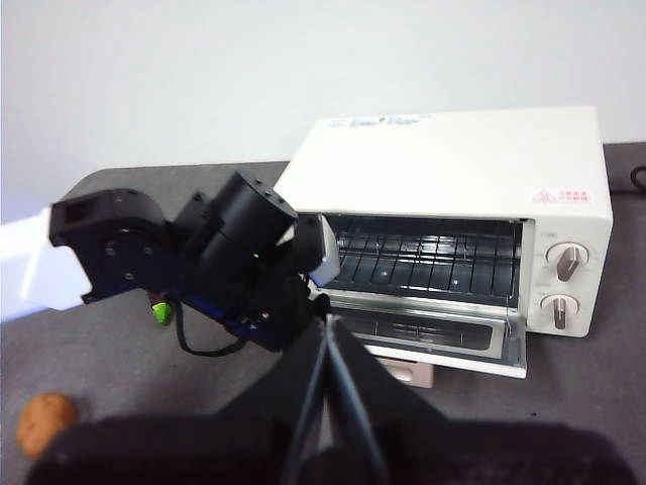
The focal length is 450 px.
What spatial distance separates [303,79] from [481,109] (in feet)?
1.06

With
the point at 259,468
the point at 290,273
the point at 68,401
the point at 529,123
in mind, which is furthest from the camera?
the point at 68,401

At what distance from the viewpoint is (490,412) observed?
0.50 meters

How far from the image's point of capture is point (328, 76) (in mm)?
822

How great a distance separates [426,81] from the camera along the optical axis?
78.8 centimetres

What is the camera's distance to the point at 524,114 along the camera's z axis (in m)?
0.55

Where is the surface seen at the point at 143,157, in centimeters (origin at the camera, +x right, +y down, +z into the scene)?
(-43.1, -19.3, 105.2)

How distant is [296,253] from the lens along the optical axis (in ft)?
1.25

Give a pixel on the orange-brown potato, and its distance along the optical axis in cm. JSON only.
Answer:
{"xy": [45, 422], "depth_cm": 54.7}

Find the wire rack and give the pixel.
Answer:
(424, 254)

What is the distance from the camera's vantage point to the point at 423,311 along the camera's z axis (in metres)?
0.57

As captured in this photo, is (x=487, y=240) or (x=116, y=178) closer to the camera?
(x=487, y=240)

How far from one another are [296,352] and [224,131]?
91.9 cm

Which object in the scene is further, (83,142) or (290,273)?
(83,142)

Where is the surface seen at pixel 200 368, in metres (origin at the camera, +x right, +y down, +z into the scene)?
(-0.179, 0.174, 0.625)

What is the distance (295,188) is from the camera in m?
0.54

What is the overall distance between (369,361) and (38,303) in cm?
29.2

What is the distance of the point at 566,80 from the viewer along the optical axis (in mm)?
736

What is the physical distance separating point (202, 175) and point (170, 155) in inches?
3.75

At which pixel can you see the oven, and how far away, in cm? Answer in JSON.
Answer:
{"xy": [454, 152], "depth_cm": 52.4}
